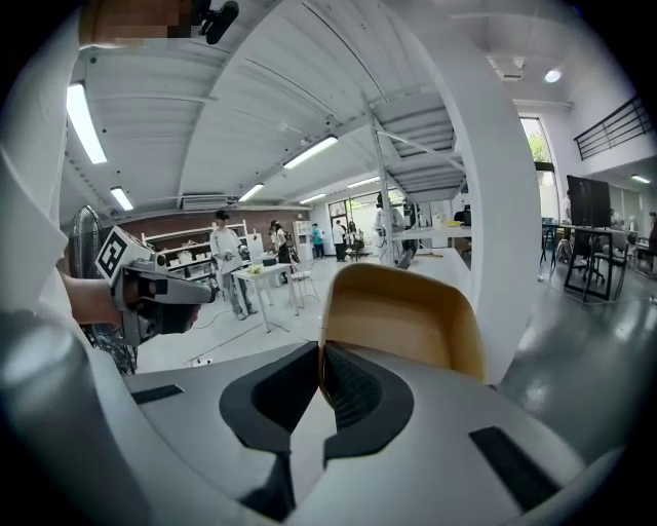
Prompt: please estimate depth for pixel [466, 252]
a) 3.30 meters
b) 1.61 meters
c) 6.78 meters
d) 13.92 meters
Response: a)

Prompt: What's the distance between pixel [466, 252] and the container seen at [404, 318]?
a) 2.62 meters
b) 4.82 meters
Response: b)

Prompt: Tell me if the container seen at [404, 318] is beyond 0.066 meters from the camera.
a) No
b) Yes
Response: b)

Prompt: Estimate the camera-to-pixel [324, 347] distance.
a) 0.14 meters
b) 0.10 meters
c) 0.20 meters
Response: b)

